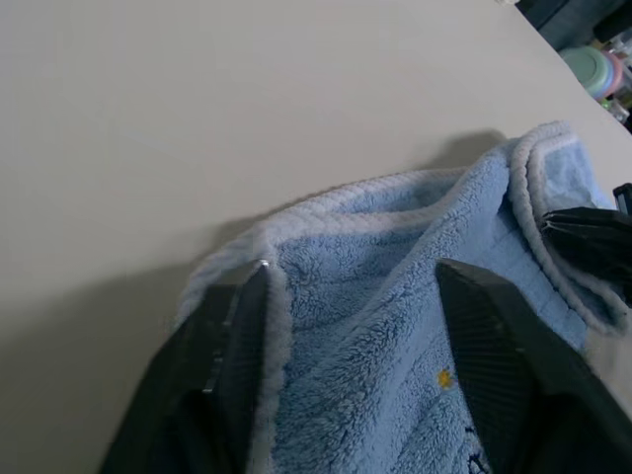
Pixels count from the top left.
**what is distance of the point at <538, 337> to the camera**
The depth is 6.6cm.

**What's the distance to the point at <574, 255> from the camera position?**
I'd say 19.9cm.

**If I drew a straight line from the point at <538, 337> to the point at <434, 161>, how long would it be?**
About 15.3cm.

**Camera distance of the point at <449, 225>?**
15.3cm, roughly.

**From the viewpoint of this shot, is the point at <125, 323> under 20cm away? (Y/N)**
Y

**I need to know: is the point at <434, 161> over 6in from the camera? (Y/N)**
Y

